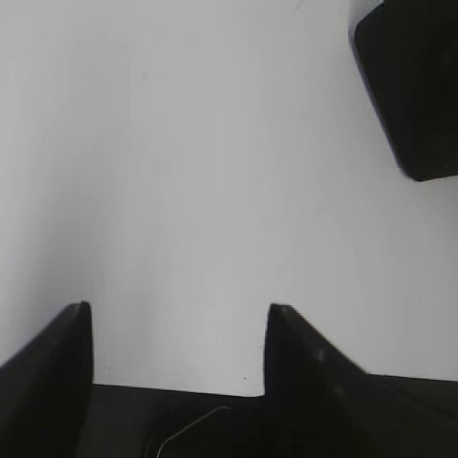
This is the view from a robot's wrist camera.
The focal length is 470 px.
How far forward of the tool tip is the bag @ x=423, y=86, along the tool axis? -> approximately 27.1 centimeters
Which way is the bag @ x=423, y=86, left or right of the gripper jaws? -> right
